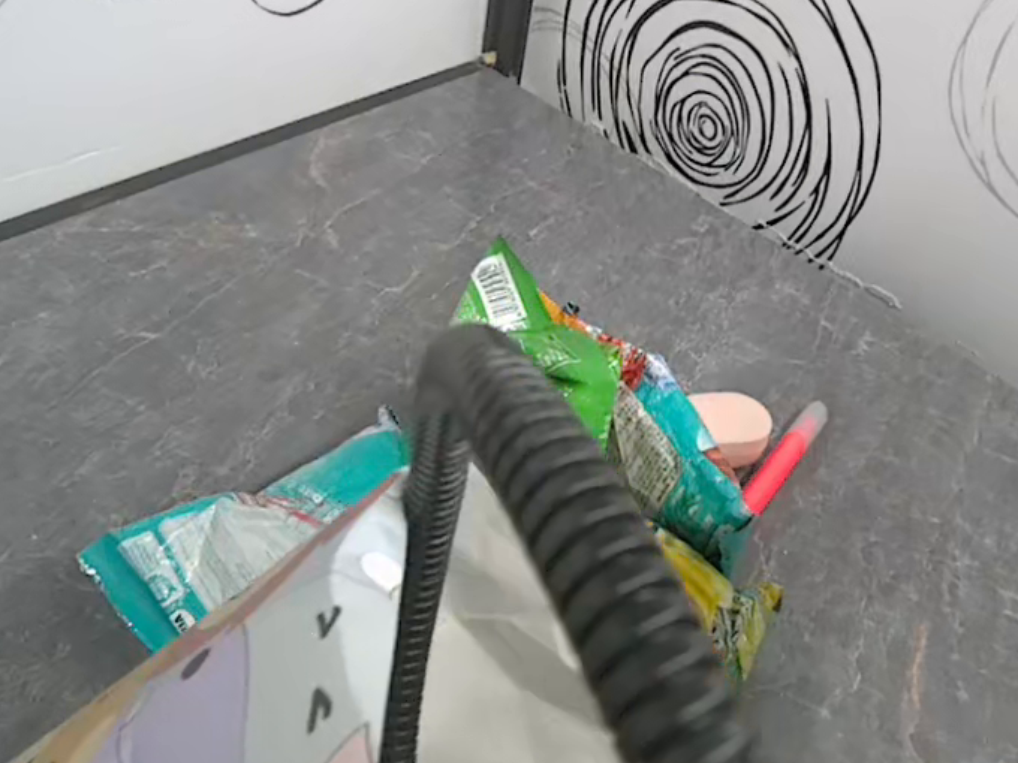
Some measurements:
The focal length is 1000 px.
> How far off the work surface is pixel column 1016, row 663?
0.0 cm.
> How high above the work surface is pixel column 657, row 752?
33.6 cm.
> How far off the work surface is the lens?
39.6 cm.
